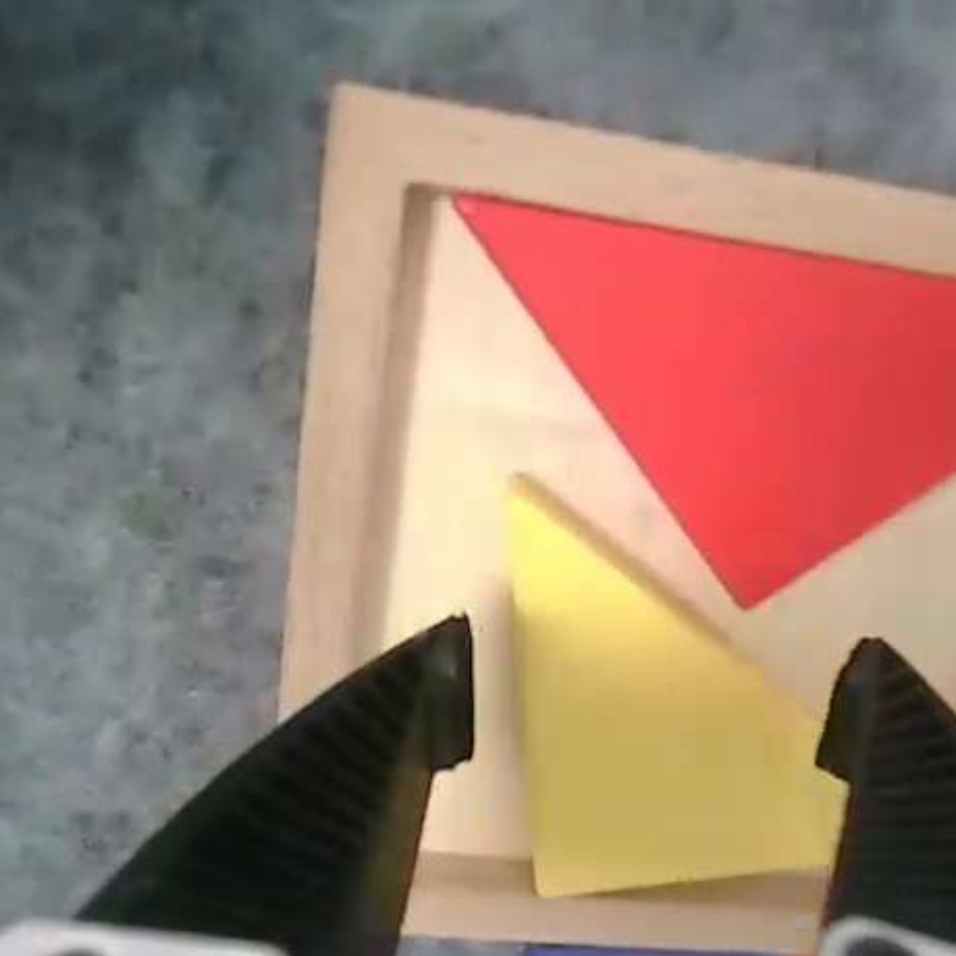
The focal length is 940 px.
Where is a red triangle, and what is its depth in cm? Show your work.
Position in the image: (801, 397)
Endpoints: (751, 605), (812, 255)
Size in pixels = sqrt((812 - 751)**2 + (605 - 255)**2) = 355 px
True size ~ 5.1 cm
Depth = focal length * true size / size in pixels = 940 * 5.1 / 355 = 13.5 cm
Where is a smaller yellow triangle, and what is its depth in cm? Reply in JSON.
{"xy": [645, 772], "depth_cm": 14.6}
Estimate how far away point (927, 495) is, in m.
0.139
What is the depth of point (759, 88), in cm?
12.0
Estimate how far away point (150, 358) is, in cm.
12.4
